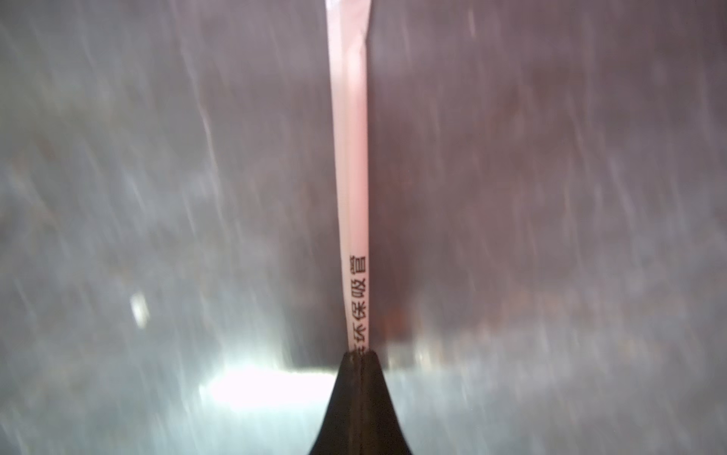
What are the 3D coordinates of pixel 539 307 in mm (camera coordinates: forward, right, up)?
(100, 71, -30)

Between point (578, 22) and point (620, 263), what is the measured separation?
83 mm

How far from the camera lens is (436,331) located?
10.0 cm

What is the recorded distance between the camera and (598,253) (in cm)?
9.8

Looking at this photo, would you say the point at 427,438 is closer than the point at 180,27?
No

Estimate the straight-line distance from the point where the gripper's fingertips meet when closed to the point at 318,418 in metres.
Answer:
0.030

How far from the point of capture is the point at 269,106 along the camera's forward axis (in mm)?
87

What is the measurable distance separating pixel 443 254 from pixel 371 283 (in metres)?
0.029

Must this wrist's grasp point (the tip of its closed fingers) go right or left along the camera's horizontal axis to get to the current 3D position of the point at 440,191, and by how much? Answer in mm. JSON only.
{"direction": "right", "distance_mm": 29}

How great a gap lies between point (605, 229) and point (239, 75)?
0.142 m

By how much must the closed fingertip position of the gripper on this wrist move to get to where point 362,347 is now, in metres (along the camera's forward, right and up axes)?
(0.002, 0.001, 0.007)

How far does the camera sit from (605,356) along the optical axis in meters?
0.104

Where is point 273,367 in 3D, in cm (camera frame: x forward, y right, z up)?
(10.0, -3.3, -5.2)

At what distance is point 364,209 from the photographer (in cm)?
9.0

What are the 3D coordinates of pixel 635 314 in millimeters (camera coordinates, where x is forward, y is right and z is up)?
(101, 110, -33)

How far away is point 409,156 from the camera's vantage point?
9.0 centimetres

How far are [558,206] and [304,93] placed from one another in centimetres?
10.0

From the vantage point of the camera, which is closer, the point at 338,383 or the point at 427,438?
the point at 338,383

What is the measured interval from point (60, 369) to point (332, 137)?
13.3 centimetres

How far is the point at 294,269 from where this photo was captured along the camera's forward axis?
95 mm

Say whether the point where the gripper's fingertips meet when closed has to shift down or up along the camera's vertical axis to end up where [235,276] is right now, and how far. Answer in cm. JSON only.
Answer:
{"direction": "up", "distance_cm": 3.3}

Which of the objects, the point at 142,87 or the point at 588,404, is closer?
the point at 142,87

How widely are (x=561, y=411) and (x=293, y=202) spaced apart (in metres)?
0.136

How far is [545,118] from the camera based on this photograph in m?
0.090

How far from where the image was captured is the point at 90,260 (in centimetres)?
9.2
